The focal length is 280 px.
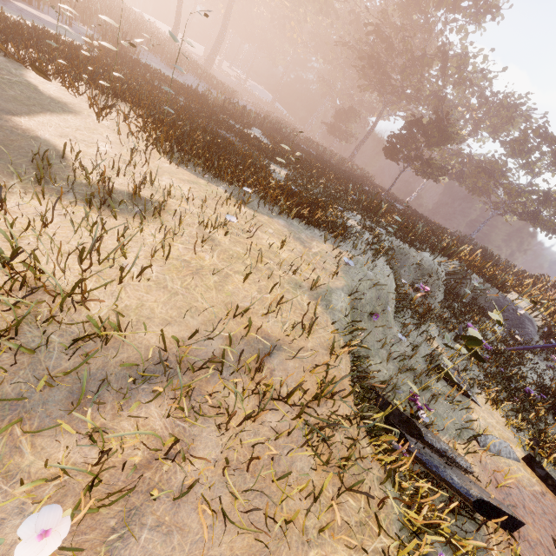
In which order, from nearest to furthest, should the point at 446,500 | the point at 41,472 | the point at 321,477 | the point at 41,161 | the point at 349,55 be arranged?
the point at 41,472, the point at 321,477, the point at 446,500, the point at 41,161, the point at 349,55

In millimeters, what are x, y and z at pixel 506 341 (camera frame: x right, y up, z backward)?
(8902, -2492, -10852)

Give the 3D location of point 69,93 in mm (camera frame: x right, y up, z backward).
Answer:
(-4838, 4275, -6438)

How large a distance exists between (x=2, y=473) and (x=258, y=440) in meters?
1.80

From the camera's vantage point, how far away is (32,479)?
1.90 meters

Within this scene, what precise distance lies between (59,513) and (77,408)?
0.74m

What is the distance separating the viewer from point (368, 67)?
36.0m

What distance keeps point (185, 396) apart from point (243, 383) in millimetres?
565

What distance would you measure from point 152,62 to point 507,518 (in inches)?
1327

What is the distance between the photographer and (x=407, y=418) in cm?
383

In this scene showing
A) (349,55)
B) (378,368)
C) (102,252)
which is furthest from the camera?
(349,55)

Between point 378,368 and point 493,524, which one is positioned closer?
point 493,524

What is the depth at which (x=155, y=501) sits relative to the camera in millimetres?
1980

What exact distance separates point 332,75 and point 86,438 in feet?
231

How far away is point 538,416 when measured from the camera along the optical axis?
277 inches

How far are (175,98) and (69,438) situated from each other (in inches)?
576

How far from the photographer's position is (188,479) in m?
2.15

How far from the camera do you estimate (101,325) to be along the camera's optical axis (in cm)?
238

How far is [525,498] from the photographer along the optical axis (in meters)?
4.55

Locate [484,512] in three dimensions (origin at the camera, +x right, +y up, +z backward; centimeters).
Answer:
(258, -294, -347)

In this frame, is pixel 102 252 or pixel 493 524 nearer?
pixel 102 252

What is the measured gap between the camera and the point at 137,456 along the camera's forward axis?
2096 millimetres

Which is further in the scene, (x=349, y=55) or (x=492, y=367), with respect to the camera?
(x=349, y=55)
